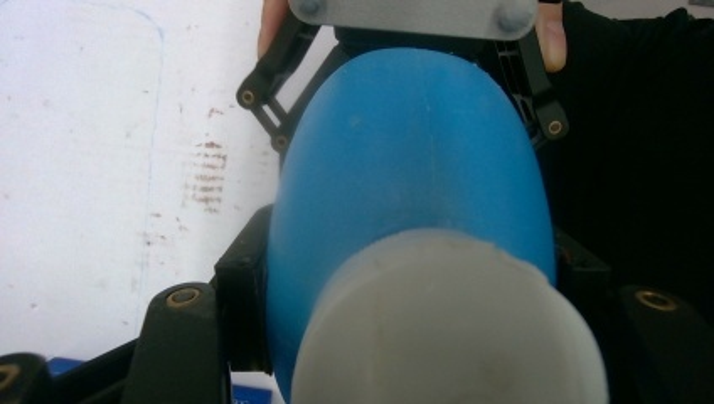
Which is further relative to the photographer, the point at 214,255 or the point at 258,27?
the point at 214,255

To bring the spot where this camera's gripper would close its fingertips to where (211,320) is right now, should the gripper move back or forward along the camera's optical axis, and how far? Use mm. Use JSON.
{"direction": "back", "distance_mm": 43}

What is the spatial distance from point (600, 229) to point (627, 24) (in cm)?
26.9

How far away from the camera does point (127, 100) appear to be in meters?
0.368

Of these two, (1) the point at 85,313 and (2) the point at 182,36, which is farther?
(1) the point at 85,313

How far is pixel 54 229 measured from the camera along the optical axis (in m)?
0.386

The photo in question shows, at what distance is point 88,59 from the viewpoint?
1.196 ft

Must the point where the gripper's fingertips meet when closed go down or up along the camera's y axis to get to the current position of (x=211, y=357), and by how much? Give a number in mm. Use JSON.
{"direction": "down", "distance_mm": 19}

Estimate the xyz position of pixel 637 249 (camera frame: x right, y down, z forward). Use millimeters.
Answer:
(287, 49, 372)

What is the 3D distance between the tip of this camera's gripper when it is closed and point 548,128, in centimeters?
8.1

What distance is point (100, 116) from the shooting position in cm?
37.1

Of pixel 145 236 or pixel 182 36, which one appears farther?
pixel 145 236

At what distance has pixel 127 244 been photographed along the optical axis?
386 mm

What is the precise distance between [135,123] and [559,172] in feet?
1.555

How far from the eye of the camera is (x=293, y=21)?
140 mm

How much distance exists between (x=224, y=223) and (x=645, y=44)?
51.8cm

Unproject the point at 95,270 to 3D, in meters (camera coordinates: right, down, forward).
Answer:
(-0.282, 0.073, 0.390)

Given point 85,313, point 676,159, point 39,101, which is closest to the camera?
point 676,159

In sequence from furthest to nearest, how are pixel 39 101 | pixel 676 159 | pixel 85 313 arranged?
pixel 85 313 > pixel 39 101 > pixel 676 159

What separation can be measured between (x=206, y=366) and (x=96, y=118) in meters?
0.410

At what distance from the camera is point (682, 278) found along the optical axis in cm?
33.4

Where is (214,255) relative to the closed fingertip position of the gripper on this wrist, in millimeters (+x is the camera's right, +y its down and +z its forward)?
(-160, 48, 271)

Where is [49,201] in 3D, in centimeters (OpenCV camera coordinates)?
(-32.5, -0.1, 38.3)

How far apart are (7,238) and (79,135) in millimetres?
140

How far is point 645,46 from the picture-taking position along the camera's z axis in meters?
0.421

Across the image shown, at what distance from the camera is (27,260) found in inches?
15.40

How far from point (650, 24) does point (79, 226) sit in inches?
27.54
